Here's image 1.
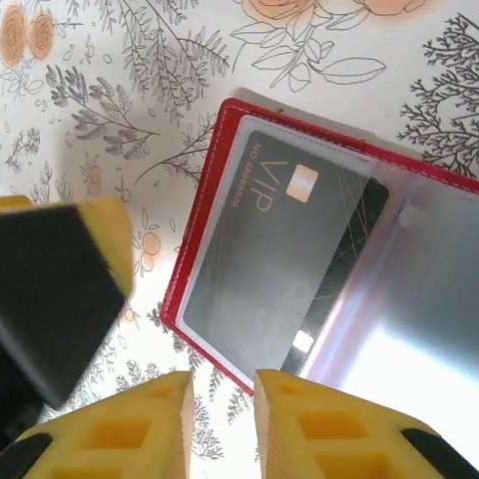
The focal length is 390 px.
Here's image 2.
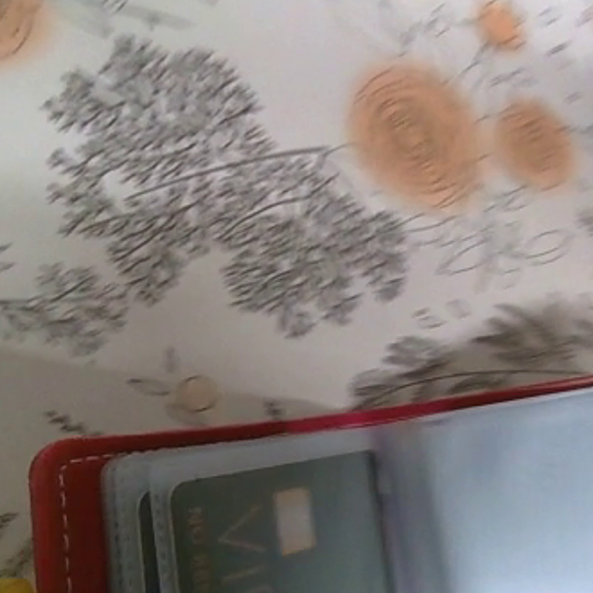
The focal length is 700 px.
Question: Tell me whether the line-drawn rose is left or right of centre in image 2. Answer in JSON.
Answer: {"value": "right"}

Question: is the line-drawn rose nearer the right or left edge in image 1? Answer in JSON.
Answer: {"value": "left"}

